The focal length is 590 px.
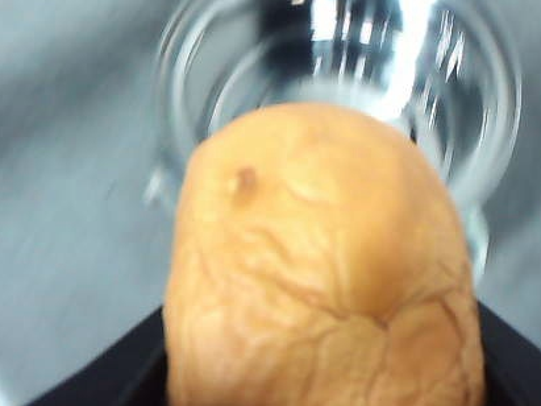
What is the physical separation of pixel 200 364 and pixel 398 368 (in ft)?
0.089

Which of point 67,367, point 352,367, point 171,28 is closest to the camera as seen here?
point 352,367

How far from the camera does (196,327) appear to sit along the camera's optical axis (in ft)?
0.288

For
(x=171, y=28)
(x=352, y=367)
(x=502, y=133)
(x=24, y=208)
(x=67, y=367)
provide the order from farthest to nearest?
1. (x=24, y=208)
2. (x=67, y=367)
3. (x=171, y=28)
4. (x=502, y=133)
5. (x=352, y=367)

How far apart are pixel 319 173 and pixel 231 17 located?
1.099 ft

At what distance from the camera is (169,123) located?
376 mm

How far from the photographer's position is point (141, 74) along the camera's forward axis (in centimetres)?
53.7

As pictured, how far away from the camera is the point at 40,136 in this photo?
1.731 feet

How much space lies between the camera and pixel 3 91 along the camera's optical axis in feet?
1.779

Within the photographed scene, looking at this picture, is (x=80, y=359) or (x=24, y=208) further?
(x=24, y=208)

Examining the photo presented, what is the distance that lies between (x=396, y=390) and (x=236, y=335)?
0.023 m

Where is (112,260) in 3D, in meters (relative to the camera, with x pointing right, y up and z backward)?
(-0.125, -0.045, -0.492)

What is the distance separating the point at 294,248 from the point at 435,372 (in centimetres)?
2.6

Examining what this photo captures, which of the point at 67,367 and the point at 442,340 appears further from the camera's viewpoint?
the point at 67,367

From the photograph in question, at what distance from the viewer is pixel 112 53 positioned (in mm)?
545

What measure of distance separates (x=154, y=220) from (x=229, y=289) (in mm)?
422

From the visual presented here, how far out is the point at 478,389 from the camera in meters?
0.089

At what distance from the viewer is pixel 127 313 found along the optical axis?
1.575 feet

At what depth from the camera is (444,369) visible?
3.28 inches

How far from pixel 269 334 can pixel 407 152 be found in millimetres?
39

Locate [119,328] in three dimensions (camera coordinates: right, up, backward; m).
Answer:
(-0.115, -0.095, -0.477)

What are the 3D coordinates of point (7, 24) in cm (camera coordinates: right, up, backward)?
(-24.1, 16.5, -56.1)
